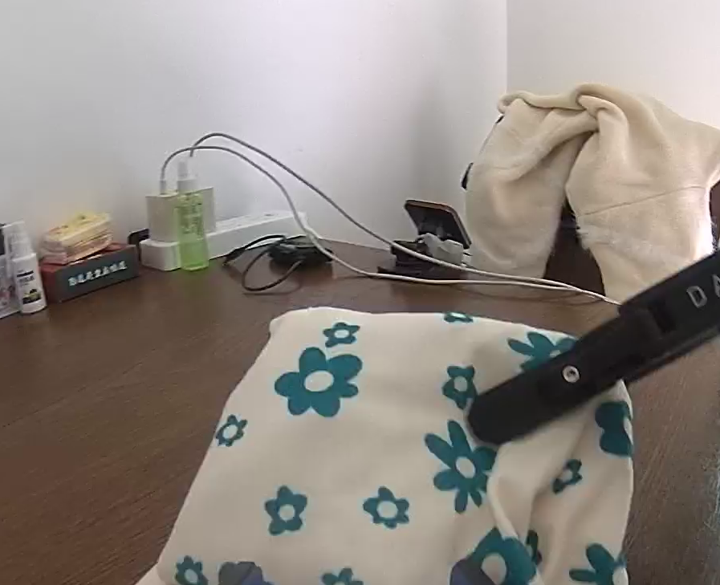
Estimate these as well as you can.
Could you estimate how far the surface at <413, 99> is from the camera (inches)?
~43.6 inches
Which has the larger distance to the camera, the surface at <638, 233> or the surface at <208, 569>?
the surface at <638, 233>
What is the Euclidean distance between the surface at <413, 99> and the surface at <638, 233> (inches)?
~20.0 inches
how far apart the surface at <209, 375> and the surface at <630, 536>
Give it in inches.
~11.1 inches
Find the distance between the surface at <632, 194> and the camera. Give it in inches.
~31.5 inches
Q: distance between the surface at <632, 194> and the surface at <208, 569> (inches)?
~32.0 inches
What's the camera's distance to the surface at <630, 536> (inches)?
~9.1 inches
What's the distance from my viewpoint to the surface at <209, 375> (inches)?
~15.5 inches
